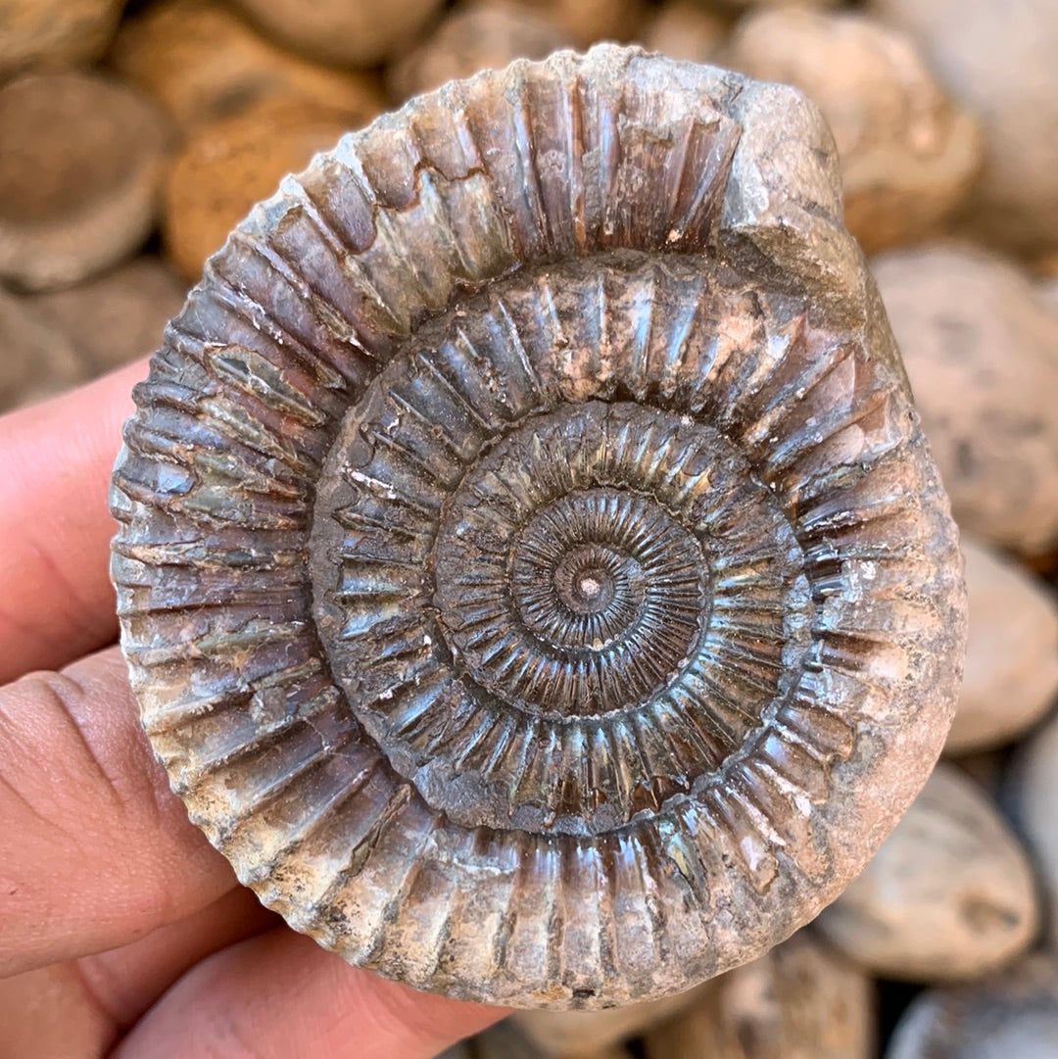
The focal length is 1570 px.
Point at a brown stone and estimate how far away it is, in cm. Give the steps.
Location: (541, 535)
Endpoints: (519, 1002), (571, 53)
Span in pixels = √((571 - 519)² + (1002 - 53)²) = 950 px
Physical span ≈ 8.0 cm
Distance from the camera = focal length × physical span / span in pixels = 1570 × 8.0 / 950 = 13.2 cm
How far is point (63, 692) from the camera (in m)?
0.145
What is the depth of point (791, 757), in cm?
13.2
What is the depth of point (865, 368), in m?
0.134
